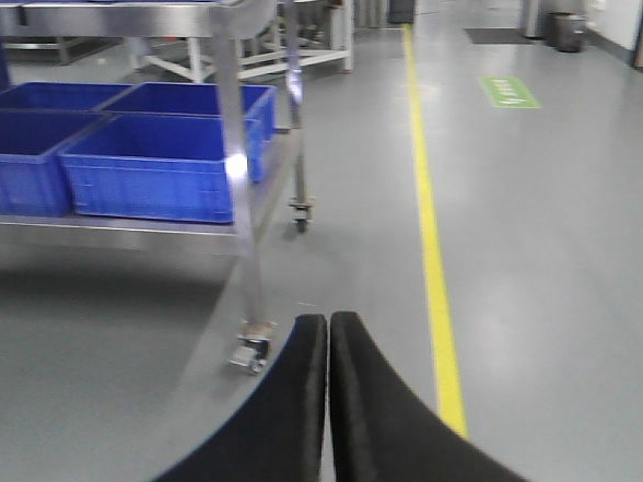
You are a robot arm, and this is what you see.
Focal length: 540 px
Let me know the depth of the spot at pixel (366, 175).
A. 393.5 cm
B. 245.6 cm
B. 245.6 cm
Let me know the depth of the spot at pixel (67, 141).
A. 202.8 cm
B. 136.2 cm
B. 136.2 cm
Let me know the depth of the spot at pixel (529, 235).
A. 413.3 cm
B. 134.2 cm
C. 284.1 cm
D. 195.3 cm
D. 195.3 cm
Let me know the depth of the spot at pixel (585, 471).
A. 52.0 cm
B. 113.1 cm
B. 113.1 cm
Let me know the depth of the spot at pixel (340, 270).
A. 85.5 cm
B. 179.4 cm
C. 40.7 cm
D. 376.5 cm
B. 179.4 cm
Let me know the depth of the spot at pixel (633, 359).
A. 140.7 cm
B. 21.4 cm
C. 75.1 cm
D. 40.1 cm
A. 140.7 cm
